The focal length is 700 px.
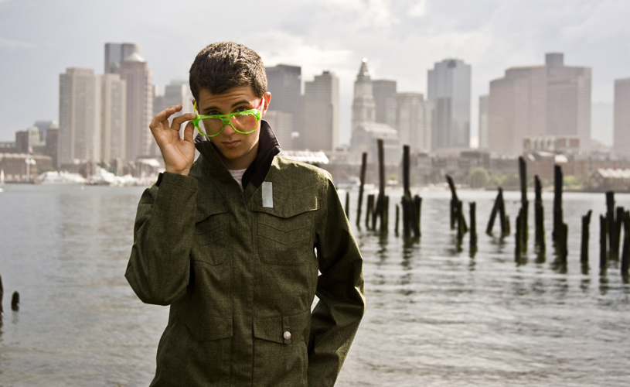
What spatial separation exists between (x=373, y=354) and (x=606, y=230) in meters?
14.0

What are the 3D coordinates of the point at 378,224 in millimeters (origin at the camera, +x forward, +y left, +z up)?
(46688, -4216, -2031)

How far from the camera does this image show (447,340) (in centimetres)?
1048

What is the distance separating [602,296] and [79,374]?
37.3 ft

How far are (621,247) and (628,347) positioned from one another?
18.5 metres

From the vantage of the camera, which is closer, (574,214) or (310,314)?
(310,314)

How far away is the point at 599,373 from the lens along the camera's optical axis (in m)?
8.92

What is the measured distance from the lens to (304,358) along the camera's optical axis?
2623mm

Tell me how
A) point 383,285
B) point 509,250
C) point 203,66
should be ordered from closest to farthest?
point 203,66 → point 383,285 → point 509,250

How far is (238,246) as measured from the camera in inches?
99.0

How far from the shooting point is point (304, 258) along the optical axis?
102 inches

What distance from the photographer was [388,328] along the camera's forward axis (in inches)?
446

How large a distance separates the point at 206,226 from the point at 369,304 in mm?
11453

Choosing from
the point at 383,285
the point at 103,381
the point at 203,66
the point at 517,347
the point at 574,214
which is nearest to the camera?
the point at 203,66

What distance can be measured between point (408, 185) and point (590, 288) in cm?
1571

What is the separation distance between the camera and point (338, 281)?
9.29 ft

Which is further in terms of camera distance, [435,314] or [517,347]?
[435,314]

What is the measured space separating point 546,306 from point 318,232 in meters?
12.3

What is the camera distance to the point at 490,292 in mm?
15711

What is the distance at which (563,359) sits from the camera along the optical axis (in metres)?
9.54

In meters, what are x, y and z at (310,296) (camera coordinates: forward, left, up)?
(2.62, 0.02, -0.38)

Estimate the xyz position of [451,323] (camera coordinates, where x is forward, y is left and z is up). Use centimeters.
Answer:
(1185, -230, -219)

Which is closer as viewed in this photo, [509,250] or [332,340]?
[332,340]
